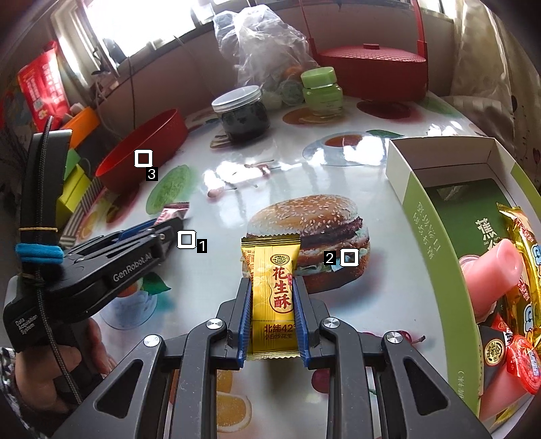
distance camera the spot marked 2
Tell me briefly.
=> Along the camera's viewing axis, the spot marked 2 is 130 millimeters out.
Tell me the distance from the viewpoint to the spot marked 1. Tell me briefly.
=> The range from the camera to the spot marked 1 is 185 millimeters.
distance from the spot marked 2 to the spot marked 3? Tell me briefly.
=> The 3D distance between the spot marked 2 and the spot marked 3 comes to 327 millimeters.
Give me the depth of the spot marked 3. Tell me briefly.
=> Measured from the camera, the spot marked 3 is 281 millimeters away.
